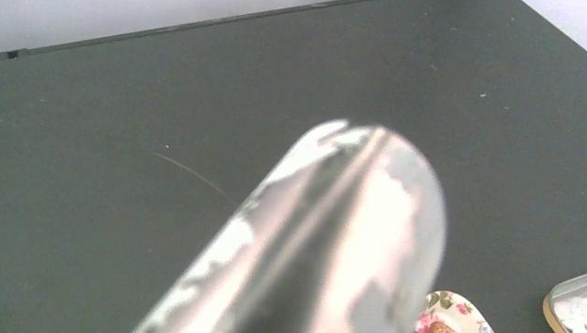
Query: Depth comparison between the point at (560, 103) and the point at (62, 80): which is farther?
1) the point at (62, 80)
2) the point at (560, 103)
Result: 2)
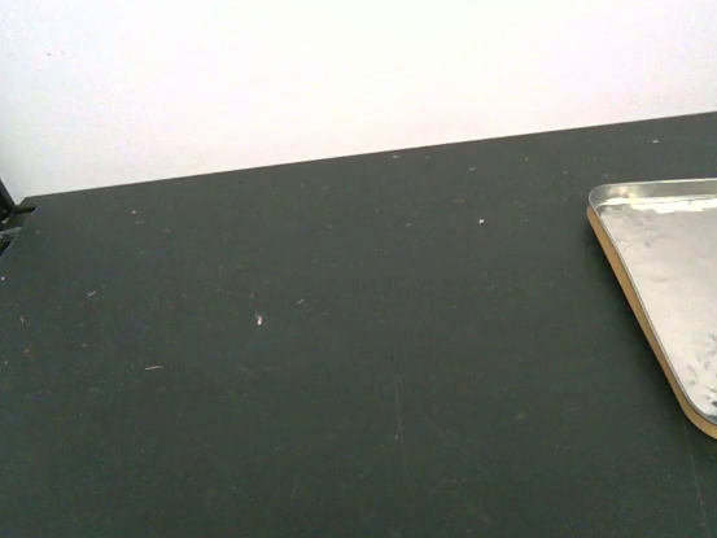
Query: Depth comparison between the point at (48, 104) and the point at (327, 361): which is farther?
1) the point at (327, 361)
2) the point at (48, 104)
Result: 2)
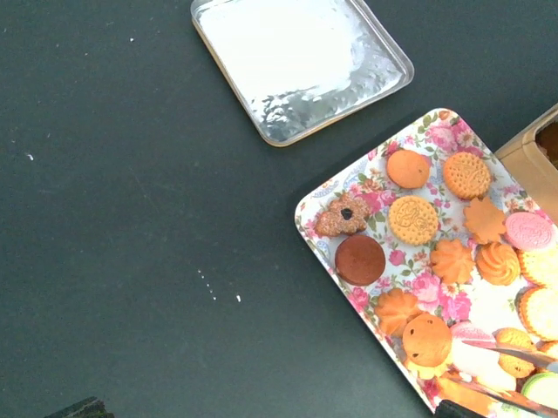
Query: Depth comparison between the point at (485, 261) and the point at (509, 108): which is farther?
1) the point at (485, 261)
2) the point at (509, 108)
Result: 2)
